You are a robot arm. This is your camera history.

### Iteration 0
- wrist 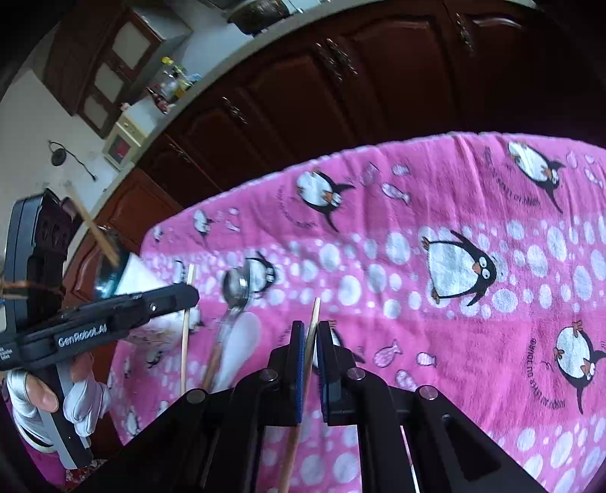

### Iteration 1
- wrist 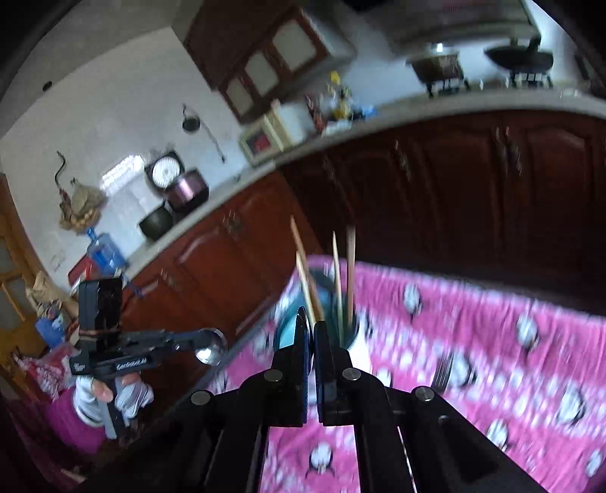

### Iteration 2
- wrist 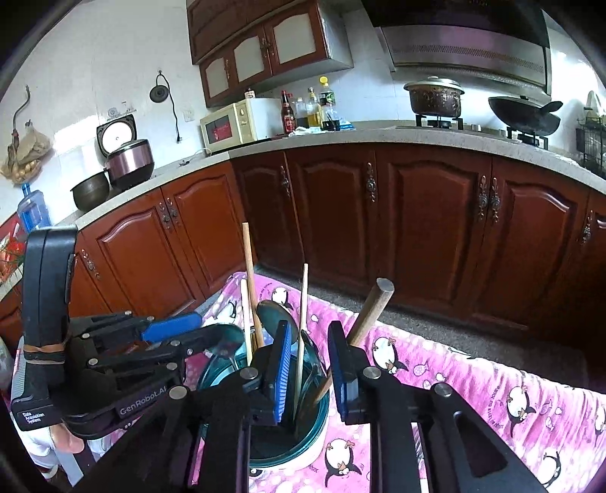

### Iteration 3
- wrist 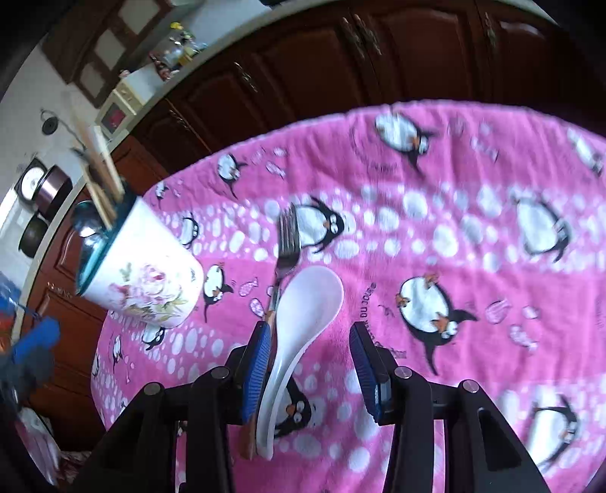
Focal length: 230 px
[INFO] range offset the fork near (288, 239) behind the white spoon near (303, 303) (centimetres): 4.0
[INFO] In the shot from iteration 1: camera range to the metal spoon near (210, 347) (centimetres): 24.0
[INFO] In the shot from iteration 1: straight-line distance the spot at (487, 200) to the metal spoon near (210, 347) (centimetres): 92.1
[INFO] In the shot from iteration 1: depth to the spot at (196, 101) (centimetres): 135.7
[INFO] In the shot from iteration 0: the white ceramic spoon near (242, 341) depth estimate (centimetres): 20.8
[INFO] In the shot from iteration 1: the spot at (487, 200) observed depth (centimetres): 62.8
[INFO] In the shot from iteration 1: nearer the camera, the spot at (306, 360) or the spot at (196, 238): spot at (306, 360)
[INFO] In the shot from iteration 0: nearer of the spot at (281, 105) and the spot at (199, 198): spot at (281, 105)
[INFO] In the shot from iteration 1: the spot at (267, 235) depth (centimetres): 133.9
